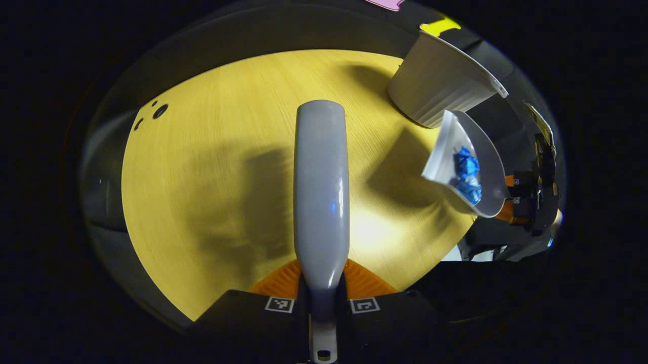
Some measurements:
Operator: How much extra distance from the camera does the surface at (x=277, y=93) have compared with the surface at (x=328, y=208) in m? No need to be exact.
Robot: It's 0.12 m deeper.
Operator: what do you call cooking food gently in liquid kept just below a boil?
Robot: simmering
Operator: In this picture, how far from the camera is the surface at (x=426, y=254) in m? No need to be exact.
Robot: 0.18 m from the camera.
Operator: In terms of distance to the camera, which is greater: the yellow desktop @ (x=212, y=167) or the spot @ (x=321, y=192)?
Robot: The yellow desktop, it's more distant.
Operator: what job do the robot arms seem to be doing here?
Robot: clearing blue bits into a bin
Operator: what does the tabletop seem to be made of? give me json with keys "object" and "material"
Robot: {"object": "tabletop", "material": "wood or wood-look laminate"}
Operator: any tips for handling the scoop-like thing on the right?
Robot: keep it level so the blue bits inside don't spill out.
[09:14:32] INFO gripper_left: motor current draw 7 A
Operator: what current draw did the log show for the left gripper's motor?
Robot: the log showed a current draw of 7 A.
